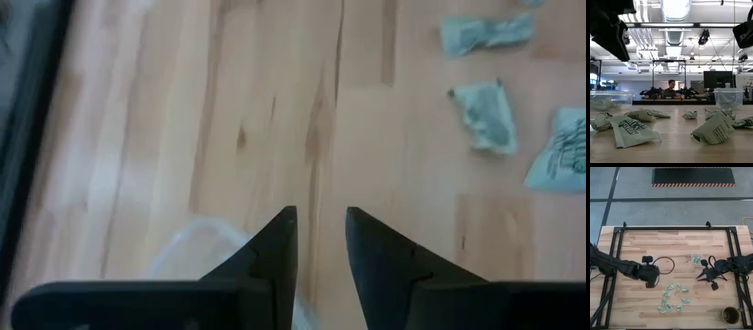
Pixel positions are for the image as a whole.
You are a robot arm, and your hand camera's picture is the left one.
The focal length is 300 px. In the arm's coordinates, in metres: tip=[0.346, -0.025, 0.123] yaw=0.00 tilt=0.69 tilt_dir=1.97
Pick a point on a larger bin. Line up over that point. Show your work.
Larger bin: pixel (197, 252)
Going straight down, the gripper lands at: (358, 236)
Gap right in the picture: about -0.139 m
Gap up in the picture: about -0.012 m
Picture right, in the arm's axes = (cos(yaw), sin(yaw)) = (cos(0.00), sin(0.00)) = (1.000, 0.000)
Picture up, in the arm's axes = (-sin(yaw), cos(yaw)) = (0.000, 1.000)
Move = gap right * picture right + gap up * picture up = -0.139 * (1.000, 0.000) + (-0.012) * (0.000, 1.000) = (-0.139, -0.012) m
Goal = tip + move = (0.346, -0.025) + (-0.139, -0.012) = (0.207, -0.037) m
Distance to move = sqrt((-0.139)^2 + (-0.012)^2) = 0.140 m
Lined up before the move (within 0.02 m)? 0.140 >= 0.02, so no
